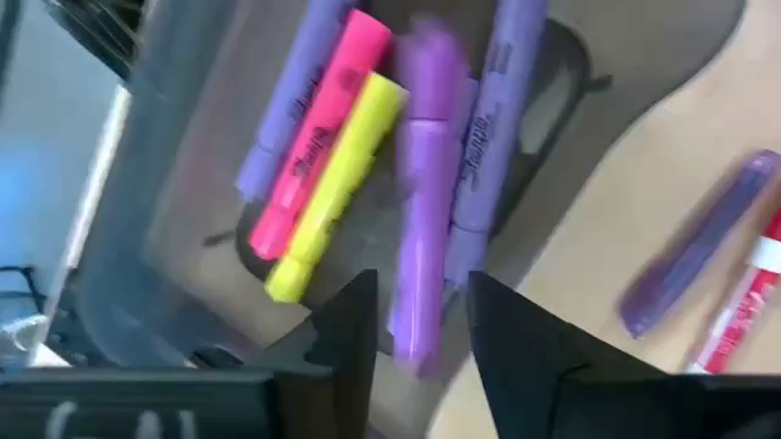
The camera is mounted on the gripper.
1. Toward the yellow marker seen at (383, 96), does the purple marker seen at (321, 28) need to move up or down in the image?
Down
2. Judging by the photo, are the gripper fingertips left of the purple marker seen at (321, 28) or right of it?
Right
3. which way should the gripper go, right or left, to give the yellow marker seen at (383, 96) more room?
Right
